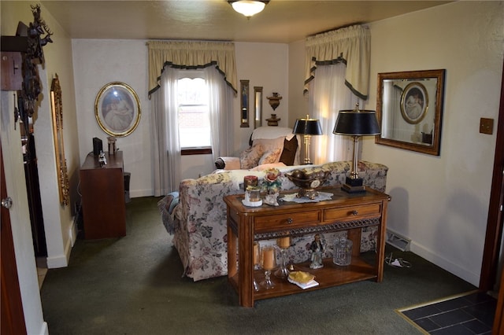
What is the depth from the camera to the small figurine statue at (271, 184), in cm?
292.4
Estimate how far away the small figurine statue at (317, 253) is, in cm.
339.1
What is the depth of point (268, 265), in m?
3.15
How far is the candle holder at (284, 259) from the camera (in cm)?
325.4
